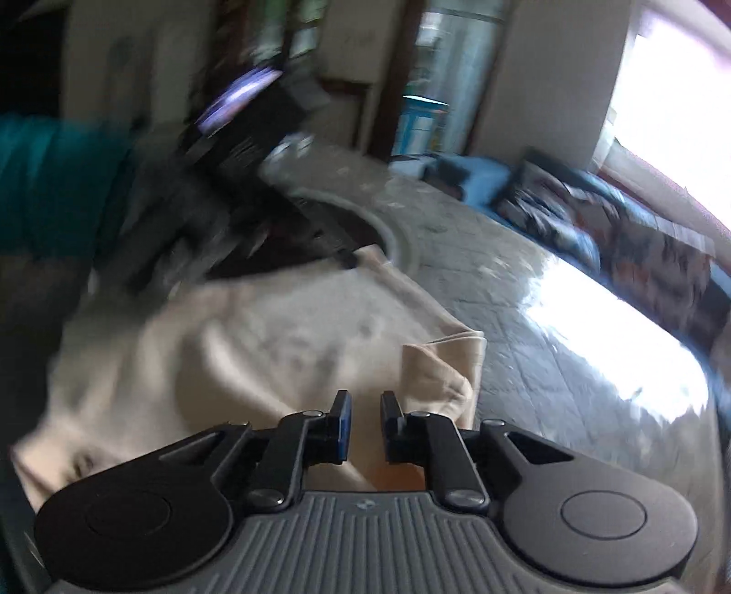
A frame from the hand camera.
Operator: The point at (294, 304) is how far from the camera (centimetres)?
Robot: ~25.3 cm
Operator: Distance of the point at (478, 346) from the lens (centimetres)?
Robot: ~21.8 cm
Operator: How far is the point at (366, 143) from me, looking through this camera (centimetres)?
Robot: ~240.9 cm
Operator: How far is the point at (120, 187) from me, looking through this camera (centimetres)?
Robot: ~15.5 cm
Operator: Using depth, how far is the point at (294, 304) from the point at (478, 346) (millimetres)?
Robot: ~137 mm
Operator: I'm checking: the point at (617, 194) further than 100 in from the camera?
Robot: no
